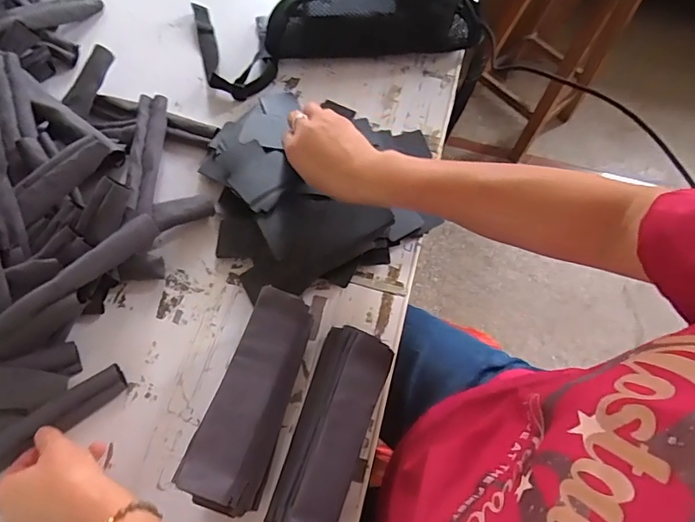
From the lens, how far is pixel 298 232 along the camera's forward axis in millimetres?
517

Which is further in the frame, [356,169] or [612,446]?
[356,169]

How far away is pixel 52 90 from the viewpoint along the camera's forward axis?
2.064 ft

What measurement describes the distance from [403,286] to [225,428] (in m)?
0.248

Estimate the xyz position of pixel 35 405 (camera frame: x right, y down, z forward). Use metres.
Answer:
(-0.306, 0.141, 0.458)

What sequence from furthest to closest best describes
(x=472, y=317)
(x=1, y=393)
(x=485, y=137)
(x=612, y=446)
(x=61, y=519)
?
(x=485, y=137) → (x=472, y=317) → (x=1, y=393) → (x=61, y=519) → (x=612, y=446)

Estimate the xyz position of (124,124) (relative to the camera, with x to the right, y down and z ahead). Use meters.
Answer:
(-0.274, -0.168, 0.577)

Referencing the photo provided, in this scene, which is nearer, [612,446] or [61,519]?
[612,446]

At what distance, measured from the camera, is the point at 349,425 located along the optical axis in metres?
0.433

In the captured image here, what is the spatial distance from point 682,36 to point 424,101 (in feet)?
4.998

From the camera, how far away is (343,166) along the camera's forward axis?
18.28 inches

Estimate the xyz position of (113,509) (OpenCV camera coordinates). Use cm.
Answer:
(-17.6, 18.7, 35.5)

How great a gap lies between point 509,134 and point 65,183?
143.3 cm

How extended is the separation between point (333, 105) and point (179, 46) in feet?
0.797

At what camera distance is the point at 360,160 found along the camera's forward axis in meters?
0.472

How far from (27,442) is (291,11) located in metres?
0.595

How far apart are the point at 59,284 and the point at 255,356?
19.6cm

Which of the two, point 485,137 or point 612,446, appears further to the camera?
point 485,137

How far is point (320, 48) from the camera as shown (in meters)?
0.690

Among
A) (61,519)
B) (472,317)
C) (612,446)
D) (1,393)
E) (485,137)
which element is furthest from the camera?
(485,137)

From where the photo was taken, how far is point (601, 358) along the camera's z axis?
1.364 meters

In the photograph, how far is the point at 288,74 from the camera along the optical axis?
66.0 centimetres

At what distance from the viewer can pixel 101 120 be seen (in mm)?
584
